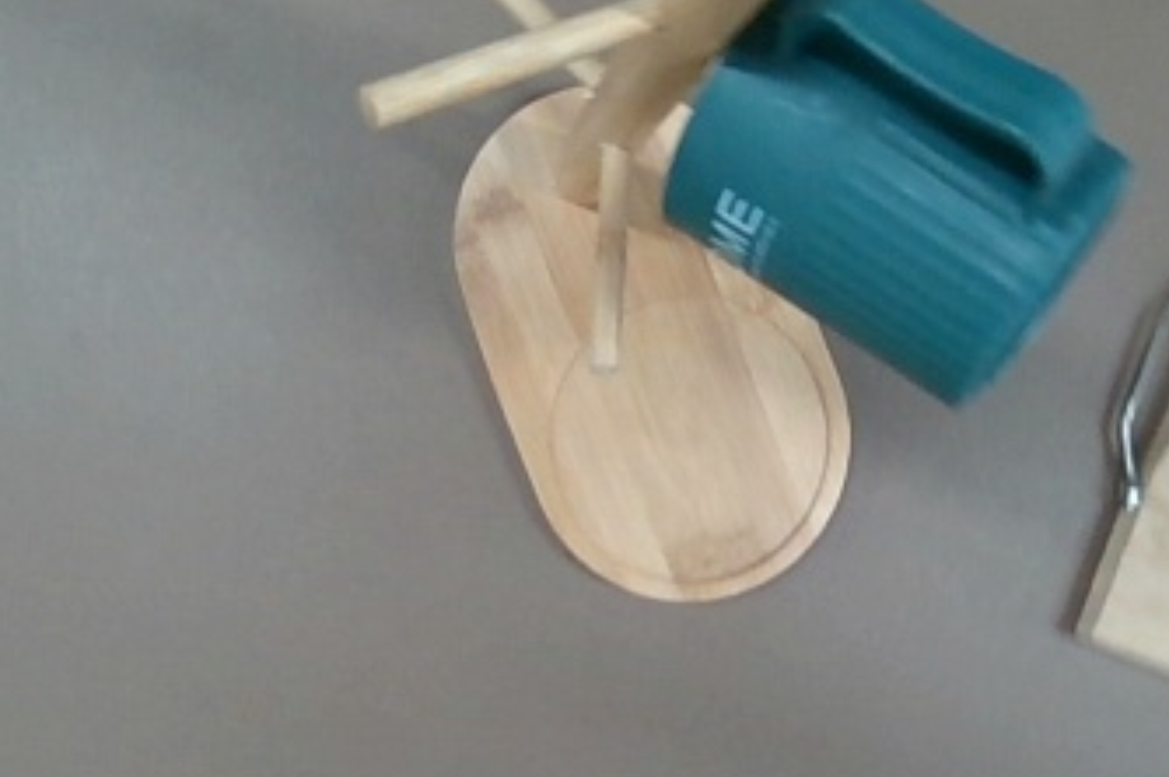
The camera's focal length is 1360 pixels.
width (the teal cup at <908, 180>): 0.100m
the teal cup at <908, 180> range from camera: 0.328m
